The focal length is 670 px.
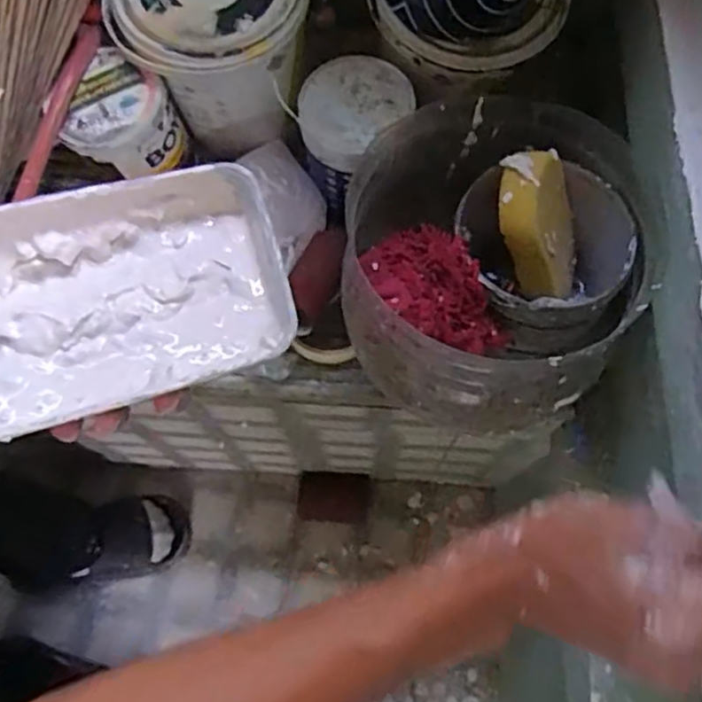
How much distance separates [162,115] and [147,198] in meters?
0.293

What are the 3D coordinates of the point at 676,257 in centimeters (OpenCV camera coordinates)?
(22.9, -6.6, 45.9)

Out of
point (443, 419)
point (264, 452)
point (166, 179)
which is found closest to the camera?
point (166, 179)

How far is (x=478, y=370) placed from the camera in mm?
471

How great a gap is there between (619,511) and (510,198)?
26.4 cm

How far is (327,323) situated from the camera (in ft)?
2.139

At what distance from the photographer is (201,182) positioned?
357 millimetres

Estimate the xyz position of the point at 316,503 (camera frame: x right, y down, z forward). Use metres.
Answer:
(-0.053, 0.242, 1.136)

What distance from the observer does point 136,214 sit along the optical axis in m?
0.360

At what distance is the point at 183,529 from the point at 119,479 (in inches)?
5.11

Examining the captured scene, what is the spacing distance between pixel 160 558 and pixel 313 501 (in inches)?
9.63

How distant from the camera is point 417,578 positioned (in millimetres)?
332

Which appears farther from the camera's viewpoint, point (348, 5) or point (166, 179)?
point (348, 5)

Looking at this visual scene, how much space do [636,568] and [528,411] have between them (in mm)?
240

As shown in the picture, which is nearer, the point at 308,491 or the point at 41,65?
the point at 41,65

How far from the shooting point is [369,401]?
0.673 metres

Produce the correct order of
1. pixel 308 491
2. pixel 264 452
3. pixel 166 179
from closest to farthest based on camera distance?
pixel 166 179
pixel 264 452
pixel 308 491

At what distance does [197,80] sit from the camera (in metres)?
0.594

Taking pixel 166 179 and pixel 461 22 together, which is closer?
pixel 166 179

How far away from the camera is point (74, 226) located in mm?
355

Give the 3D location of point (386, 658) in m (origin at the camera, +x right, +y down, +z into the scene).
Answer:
(0.017, 0.136, 0.324)

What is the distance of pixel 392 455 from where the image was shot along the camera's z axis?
3.116 ft

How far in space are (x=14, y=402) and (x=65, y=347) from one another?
3.3cm
